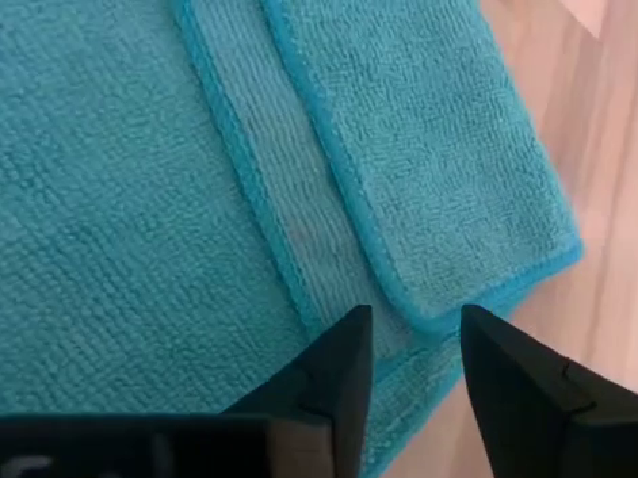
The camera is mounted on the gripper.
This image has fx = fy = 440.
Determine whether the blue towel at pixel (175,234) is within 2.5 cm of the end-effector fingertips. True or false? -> false
